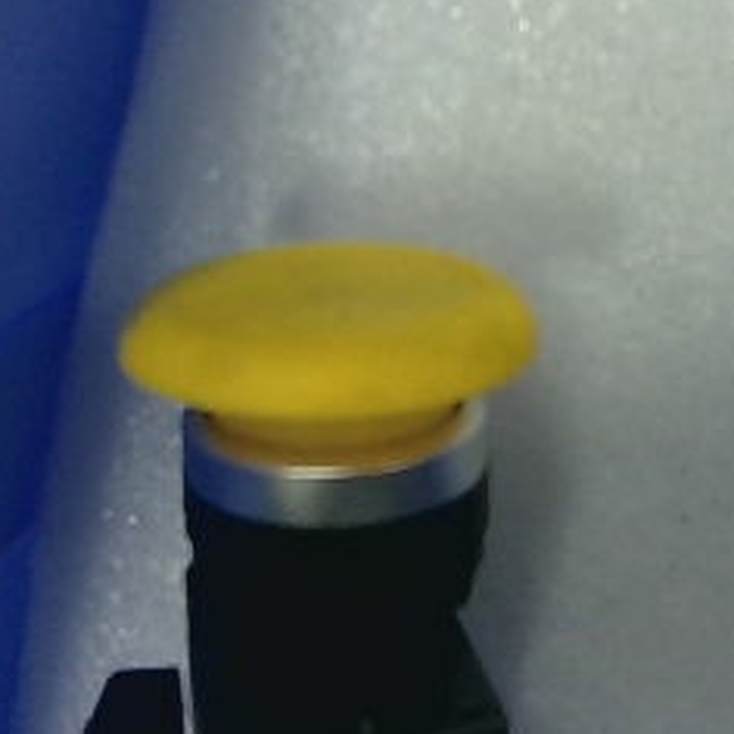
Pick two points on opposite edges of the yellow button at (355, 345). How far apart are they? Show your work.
Real span ≈ 4.1 cm
Edges: (122, 345), (536, 345)
Apparent span = 536 - 122 = 414 px
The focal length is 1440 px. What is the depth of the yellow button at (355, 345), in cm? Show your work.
Distance = focal length × real span / apparent span = 1440 × 4.1 / 414 = 14.3 cm
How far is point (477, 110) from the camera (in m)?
0.154
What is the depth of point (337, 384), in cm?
12.8
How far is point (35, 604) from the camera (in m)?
0.180
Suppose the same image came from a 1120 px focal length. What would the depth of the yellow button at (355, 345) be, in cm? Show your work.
Distance = focal length × real span / apparent span = 1120 × 4.1 / 414 = 11.1 cm
